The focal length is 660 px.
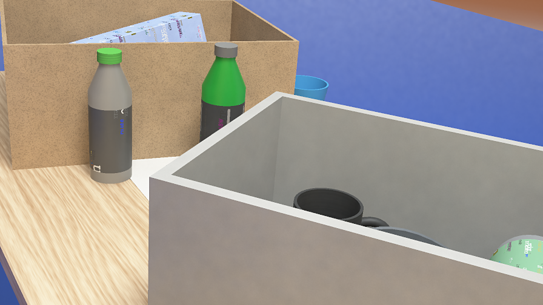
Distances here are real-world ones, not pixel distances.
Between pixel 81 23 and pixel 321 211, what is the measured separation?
2.092ft

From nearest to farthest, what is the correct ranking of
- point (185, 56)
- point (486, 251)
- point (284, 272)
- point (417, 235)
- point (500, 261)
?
point (284, 272) → point (500, 261) → point (417, 235) → point (486, 251) → point (185, 56)

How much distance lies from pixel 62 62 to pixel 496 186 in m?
0.548

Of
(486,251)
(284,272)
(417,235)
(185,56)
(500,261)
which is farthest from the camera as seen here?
(185,56)

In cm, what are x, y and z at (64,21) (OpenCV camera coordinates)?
(-34.9, -22.1, 111.4)

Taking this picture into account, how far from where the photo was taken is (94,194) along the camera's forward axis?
0.837 m

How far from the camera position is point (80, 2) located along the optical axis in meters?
1.111

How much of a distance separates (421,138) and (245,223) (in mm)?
262

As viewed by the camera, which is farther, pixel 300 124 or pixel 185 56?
pixel 185 56

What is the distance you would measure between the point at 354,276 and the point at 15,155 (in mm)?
573

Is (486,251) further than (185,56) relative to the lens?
No

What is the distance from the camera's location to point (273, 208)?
481mm

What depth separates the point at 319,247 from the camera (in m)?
0.474

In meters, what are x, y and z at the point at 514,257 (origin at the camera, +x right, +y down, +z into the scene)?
(0.205, 0.088, 0.556)

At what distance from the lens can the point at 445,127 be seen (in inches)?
26.46

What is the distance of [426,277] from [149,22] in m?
0.711

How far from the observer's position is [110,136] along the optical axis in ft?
2.751

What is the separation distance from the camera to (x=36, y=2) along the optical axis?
1086 millimetres

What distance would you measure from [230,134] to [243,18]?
587 mm

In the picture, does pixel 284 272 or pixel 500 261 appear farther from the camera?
pixel 500 261

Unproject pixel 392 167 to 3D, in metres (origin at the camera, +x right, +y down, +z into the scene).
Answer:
(0.128, 0.016, 0.699)

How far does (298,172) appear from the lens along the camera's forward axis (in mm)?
746

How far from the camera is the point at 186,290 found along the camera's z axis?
1.763ft
